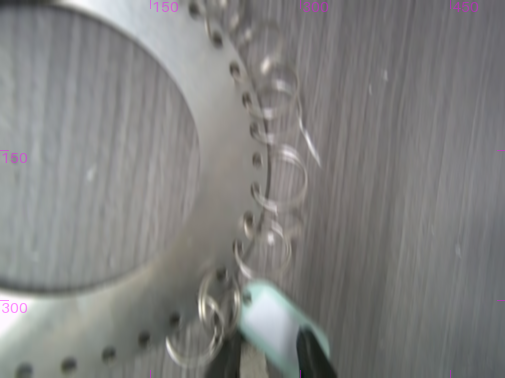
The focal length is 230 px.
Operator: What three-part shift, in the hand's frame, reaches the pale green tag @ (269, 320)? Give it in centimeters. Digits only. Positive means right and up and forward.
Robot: [0.1, 0.0, 0.8]
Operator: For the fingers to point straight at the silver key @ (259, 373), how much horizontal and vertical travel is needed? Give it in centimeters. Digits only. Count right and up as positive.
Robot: [-0.4, -2.3]
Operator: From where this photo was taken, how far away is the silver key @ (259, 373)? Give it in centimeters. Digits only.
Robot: 10.5
